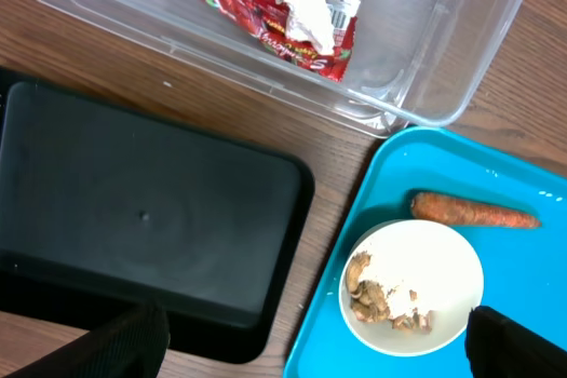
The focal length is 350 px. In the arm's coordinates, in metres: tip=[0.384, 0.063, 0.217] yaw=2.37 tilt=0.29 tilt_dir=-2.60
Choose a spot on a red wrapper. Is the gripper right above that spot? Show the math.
Red wrapper: at (260, 15)
Going straight down, the gripper lands at: (298, 189)
Gap right in the image ≈ -0.029 m
Gap up in the image ≈ 0.131 m
Image right, in the arm's axes = (cos(yaw), sin(yaw)) = (cos(2.37), sin(2.37)) = (-0.717, 0.697)
Image up, in the arm's axes = (-sin(yaw), cos(yaw)) = (-0.697, -0.717)
Move = gap right × image right + gap up × image up = -0.029 × (-0.717, 0.697) + 0.131 × (-0.697, -0.717) = (-0.071, -0.114) m
Target = tip + move = (0.384, 0.063) + (-0.071, -0.114) = (0.313, -0.051) m
Length of the move = √((-0.071)² + (-0.114)²) = 0.134 m
Lined up (within 0.02 m)? 0.134 ≥ 0.02, so no
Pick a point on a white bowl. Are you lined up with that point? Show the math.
White bowl: at (419, 243)
Going straight down, the gripper lands at: (298, 189)
Gap right in the image ≈ 0.105 m
Gap up in the image ≈ -0.044 m
Image right, in the arm's axes = (cos(yaw), sin(yaw)) = (cos(2.37), sin(2.37)) = (-0.717, 0.697)
Image up, in the arm's axes = (-sin(yaw), cos(yaw)) = (-0.697, -0.717)
Move = gap right × image right + gap up × image up = 0.105 × (-0.717, 0.697) + (-0.044) × (-0.697, -0.717) = (-0.045, 0.105) m
Target = tip + move = (0.384, 0.063) + (-0.045, 0.105) = (0.339, 0.168) m
Length of the move = √((-0.045)² + 0.105²) = 0.114 m
Lined up (within 0.02 m)? 0.114 ≥ 0.02, so no
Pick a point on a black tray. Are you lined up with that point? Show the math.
Black tray: at (148, 210)
Going straight down, the gripper lands at: (298, 189)
Gap right in the image ≈ -0.132 m
Gap up in the image ≈ -0.019 m
Image right, in the arm's axes = (cos(yaw), sin(yaw)) = (cos(2.37), sin(2.37)) = (-0.717, 0.697)
Image up, in the arm's axes = (-sin(yaw), cos(yaw)) = (-0.697, -0.717)
Move = gap right × image right + gap up × image up = -0.132 × (-0.717, 0.697) + (-0.019) × (-0.697, -0.717) = (0.108, -0.078) m
Target = tip + move = (0.384, 0.063) + (0.108, -0.078) = (0.492, -0.015) m
Length of the move = √(0.108² + (-0.078)²) = 0.133 m
Lined up (within 0.02 m)? 0.133 ≥ 0.02, so no
